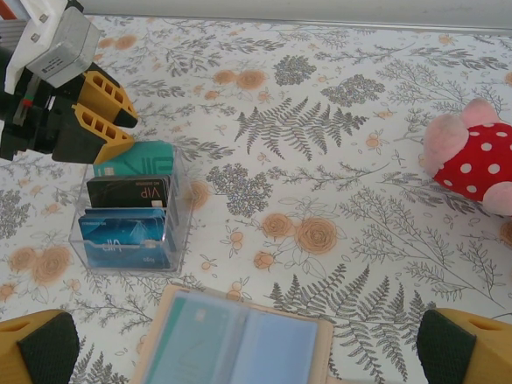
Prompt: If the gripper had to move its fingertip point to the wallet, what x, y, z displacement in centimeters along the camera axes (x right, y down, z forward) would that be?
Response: (-2.5, 9.6, 19.7)

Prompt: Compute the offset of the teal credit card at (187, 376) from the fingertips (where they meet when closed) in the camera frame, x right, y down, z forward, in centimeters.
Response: (-4.9, 11.2, 19.3)

